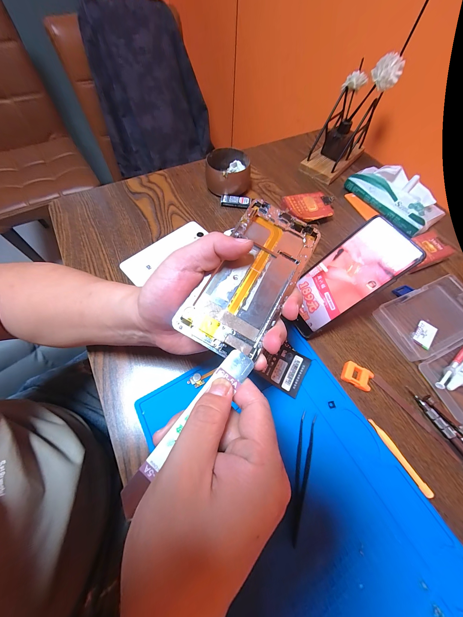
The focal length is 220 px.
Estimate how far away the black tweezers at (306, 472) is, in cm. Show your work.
Edge pixels: (304, 412), (291, 533)
Physical size across the line of sight ≈ 12.8 cm
Size in the image = √((304 − 291)² + (533 − 412)²) = 122 px
Distance from the camera = focal length × physical size / size in the image = 220 × 12.8 / 122 = 23.1 cm
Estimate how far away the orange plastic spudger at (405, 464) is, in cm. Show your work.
Edge pixels: (369, 419), (432, 498)
Physical size across the line of sight ≈ 11.4 cm
Size in the image = √((432 − 369)² + (498 − 419)²) = 101 px
Distance from the camera = focal length × physical size / size in the image = 220 × 11.4 / 101 = 24.8 cm
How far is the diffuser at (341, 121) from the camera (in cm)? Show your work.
Edge pixels: (390, 52), (320, 181)
Physical size across the line of sight ≈ 29.2 cm
Size in the image = √((390 − 320)² + (181 − 52)²) = 147 px
Distance from the camera = focal length × physical size / size in the image = 220 × 29.2 / 147 = 43.7 cm
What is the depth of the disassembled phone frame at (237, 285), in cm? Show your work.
Edge pixels: (284, 211), (208, 349)
Physical size across the line of sight ≈ 13.1 cm
Size in the image = √((284 − 208)² + (349 − 211)²) = 158 px
Distance from the camera = focal length × physical size / size in the image = 220 × 13.1 / 158 = 18.2 cm
